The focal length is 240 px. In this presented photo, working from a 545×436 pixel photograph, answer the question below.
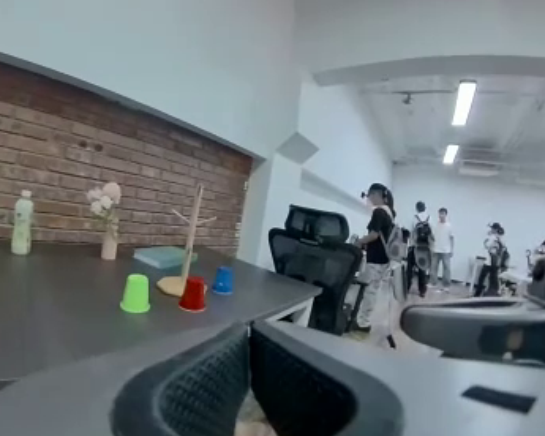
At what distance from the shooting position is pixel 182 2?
896mm

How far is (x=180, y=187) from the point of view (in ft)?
4.21

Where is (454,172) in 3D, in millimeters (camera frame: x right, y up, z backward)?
(4491, 1030, -5153)

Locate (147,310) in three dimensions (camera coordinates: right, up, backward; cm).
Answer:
(-30.6, -23.7, -53.0)

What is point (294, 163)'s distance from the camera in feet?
6.13

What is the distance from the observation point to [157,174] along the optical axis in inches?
45.23

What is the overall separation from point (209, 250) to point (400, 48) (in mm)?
1817

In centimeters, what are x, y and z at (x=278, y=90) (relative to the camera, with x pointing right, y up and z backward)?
(6.3, 95.2, -164.8)

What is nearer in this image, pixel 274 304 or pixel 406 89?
pixel 274 304

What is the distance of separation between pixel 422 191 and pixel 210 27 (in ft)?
19.81

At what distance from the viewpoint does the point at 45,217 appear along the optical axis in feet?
2.39

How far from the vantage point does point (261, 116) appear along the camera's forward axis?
5.068 ft

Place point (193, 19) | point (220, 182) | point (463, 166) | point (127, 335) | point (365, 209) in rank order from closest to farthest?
point (127, 335) < point (193, 19) < point (220, 182) < point (365, 209) < point (463, 166)

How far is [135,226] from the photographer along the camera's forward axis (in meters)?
1.09

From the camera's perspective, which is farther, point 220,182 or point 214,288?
point 220,182

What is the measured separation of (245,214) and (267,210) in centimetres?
18.2

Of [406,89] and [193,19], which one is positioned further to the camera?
[406,89]

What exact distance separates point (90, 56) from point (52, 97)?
0.24 meters

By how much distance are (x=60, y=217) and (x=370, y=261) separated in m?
2.63

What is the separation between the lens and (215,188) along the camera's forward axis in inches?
59.16

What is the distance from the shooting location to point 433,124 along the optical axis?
3832mm

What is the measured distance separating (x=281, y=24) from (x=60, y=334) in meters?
2.24

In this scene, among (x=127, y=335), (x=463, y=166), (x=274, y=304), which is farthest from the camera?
(x=463, y=166)
